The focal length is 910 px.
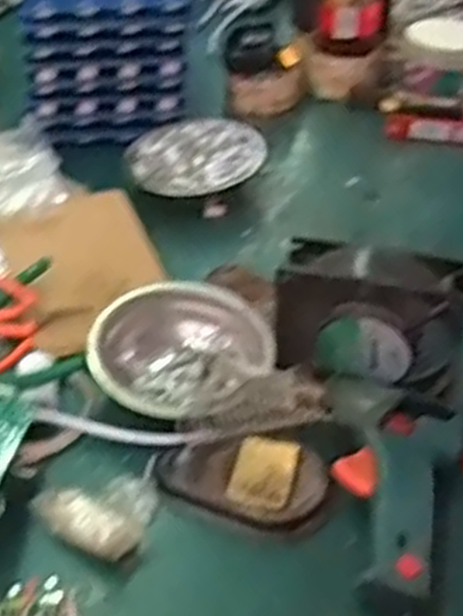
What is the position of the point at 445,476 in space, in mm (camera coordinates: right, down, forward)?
(134, 106, 596)

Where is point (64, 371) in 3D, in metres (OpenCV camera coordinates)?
(-0.124, 0.047, 0.668)

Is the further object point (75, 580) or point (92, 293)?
point (92, 293)

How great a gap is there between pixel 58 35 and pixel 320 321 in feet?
1.512

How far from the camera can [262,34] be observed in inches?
42.03

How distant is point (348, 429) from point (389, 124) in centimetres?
45.9

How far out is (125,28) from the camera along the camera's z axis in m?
0.891

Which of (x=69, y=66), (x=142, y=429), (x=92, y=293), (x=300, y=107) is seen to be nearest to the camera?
(x=142, y=429)

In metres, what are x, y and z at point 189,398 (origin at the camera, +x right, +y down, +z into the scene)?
(-0.031, 0.065, 0.657)

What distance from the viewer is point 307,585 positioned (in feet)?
1.841

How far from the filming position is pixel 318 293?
595mm

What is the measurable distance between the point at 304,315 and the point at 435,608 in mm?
193

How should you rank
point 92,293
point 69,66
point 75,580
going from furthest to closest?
point 69,66 → point 92,293 → point 75,580

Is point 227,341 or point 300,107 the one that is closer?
point 227,341

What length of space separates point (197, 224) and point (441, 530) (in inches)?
15.52

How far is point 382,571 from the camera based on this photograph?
52.4cm

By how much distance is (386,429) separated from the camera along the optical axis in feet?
1.952

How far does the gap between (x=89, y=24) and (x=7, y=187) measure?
221mm

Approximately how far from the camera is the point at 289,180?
908 mm

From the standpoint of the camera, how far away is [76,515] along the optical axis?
55.3 cm

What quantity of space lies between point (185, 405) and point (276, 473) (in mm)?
95

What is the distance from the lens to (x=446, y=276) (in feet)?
1.950
